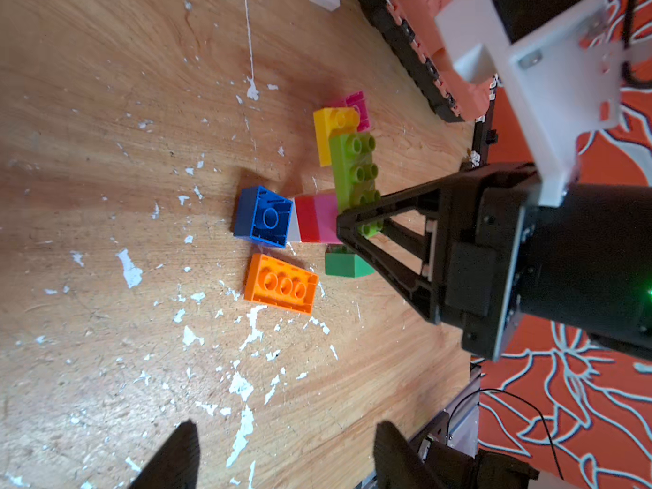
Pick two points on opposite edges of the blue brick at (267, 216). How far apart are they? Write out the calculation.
True span ≈ 3.7 cm
Edge pixels: (237, 211), (289, 220)
Span in the image = √((289 − 237)² + (220 − 211)²) = 53 px
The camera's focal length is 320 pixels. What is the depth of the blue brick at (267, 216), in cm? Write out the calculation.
Distance = focal length × true span ÷ span in the image = 320 × 3.7 ÷ 53 = 22.3 cm
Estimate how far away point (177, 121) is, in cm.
18.5
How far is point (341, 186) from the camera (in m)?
0.198
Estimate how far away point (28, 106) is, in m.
0.138
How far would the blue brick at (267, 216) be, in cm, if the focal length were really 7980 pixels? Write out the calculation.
Distance = focal length × true span ÷ span in the image = 7980 × 3.7 ÷ 53 = 557.1 cm
